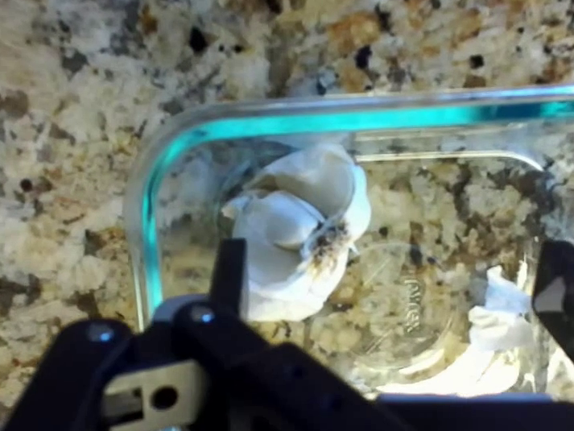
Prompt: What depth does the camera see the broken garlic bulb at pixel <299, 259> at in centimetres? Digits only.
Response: 18.1

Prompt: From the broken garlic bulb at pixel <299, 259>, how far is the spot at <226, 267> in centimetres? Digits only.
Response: 4.5

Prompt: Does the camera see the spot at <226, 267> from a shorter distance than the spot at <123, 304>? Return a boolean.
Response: True

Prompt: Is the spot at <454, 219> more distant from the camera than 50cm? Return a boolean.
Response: False

